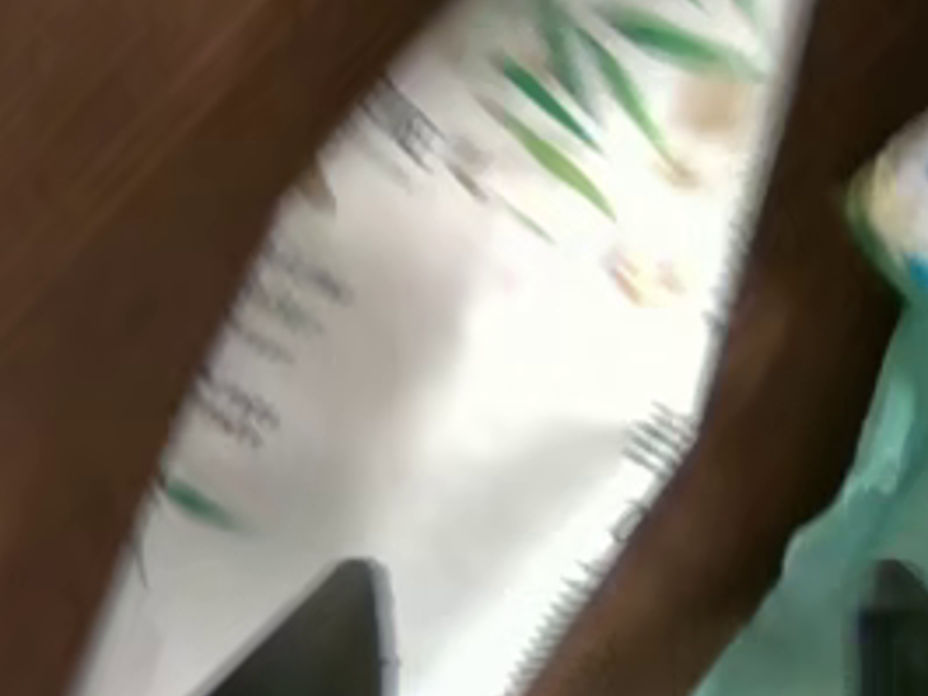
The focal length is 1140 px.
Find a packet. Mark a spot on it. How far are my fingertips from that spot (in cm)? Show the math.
Where the fingertips would meet: pixel (603, 622), depth ≈ 9.5 cm
Packet: pixel (442, 414), depth ≈ 14.7 cm
Ahead = object depth − fingertip depth = 14.7 − 9.5 = 5.2 cm
Right of the fingertips ≈ -2.1 cm
Down from the fingertips ≈ -0.8 cm
Distance = √(ahead² + right² + down²) = √(5.2² + (-2.1)² + (-0.8)²) = 5.7 cm
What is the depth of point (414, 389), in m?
0.147
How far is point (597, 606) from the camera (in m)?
0.188
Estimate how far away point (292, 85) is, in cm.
19.7
